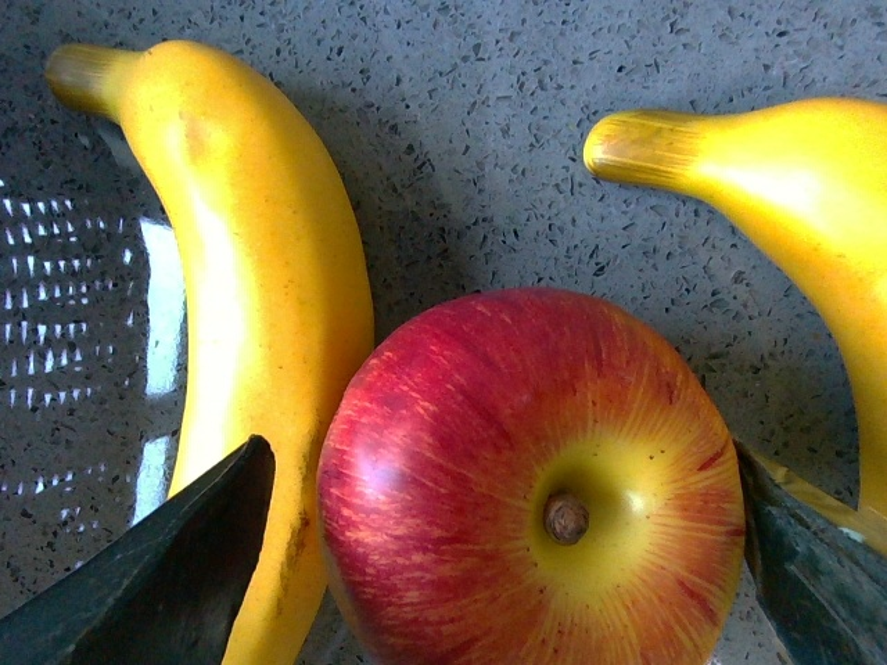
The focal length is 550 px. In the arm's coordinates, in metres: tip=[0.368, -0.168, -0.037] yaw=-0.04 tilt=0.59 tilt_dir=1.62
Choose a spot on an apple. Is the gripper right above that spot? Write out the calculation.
Apple: at (458, 417)
Spot straight below the gripper: (491, 456)
Error right in the image ≈ -0.006 m
Error up in the image ≈ 0.009 m
Image right, in the arm's axes = (cos(yaw), sin(yaw)) = (cos(-0.04), sin(-0.04)) = (0.999, -0.040)
Image up, in the arm's axes = (-sin(yaw), cos(yaw)) = (0.040, 0.999)
Move = error right × image right + error up × image up = -0.006 × (0.999, -0.040) + 0.009 × (0.040, 0.999) = (-0.006, 0.009) m
Goal = tip + move = (0.368, -0.168) + (-0.006, 0.009) = (0.362, -0.159) m
Distance to move = √((-0.006)² + 0.009²) = 0.011 m
Lined up (within 0.02 m)? 0.011 < 0.02, so yes
